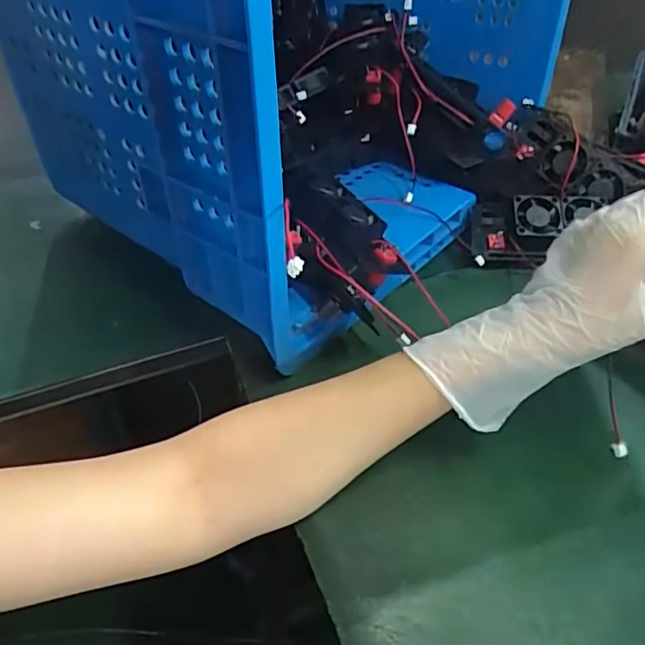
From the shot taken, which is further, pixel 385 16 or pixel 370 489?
pixel 385 16

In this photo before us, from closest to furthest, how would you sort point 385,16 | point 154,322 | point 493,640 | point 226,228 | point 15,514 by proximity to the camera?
point 15,514 → point 493,640 → point 226,228 → point 154,322 → point 385,16

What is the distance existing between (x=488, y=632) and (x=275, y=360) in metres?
0.206

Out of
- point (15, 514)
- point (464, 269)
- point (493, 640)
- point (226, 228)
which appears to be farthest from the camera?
point (464, 269)

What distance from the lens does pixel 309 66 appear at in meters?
0.533

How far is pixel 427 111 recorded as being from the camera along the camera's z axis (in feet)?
1.753

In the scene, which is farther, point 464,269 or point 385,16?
point 385,16

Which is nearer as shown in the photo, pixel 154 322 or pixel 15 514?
pixel 15 514

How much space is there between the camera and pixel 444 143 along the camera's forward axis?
53.6cm

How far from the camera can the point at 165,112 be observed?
0.345 metres

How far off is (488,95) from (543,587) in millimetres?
463

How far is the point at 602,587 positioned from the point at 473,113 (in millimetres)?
411

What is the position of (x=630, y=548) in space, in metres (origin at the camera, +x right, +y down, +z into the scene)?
(0.183, 0.134, 0.332)

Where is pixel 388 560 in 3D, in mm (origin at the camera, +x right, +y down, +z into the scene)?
(37, 134, 314)

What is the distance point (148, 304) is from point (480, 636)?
325 mm

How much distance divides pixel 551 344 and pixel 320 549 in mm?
174

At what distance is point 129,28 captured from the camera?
1.068 ft

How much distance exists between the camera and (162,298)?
0.445m

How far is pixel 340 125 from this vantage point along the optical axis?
0.535 metres

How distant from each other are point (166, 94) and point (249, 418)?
19.5cm

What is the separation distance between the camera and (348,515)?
33.2cm

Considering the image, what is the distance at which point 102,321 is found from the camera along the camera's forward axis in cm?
45.5

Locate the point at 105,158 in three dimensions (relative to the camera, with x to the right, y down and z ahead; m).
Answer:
(-0.162, -0.121, 0.429)
